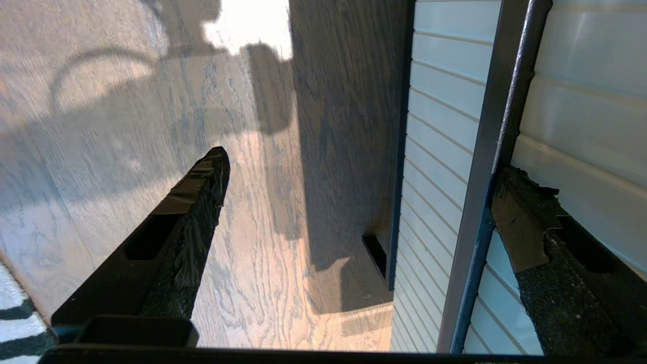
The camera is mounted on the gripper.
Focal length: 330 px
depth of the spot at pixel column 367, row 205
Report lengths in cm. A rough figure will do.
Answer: 46 cm
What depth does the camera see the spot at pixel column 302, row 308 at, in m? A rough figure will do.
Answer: 0.53 m
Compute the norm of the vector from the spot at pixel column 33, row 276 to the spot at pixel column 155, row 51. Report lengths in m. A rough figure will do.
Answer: 0.32 m
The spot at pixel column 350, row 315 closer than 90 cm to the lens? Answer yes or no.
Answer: yes
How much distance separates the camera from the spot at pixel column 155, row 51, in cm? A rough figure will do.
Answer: 31 cm
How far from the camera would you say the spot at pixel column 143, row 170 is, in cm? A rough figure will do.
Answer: 37 cm
